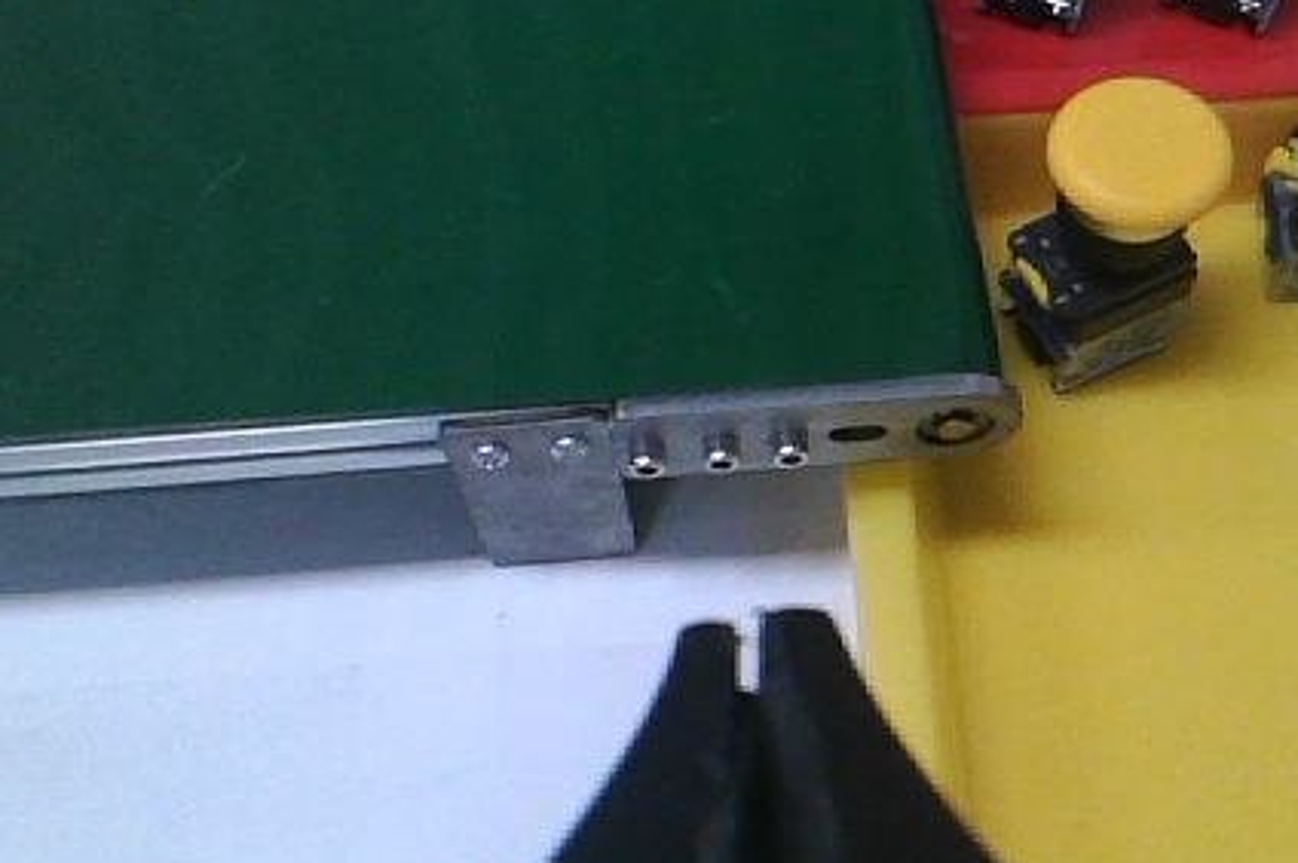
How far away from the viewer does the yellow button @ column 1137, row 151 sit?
31.0 centimeters
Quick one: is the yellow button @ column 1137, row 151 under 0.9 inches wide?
no
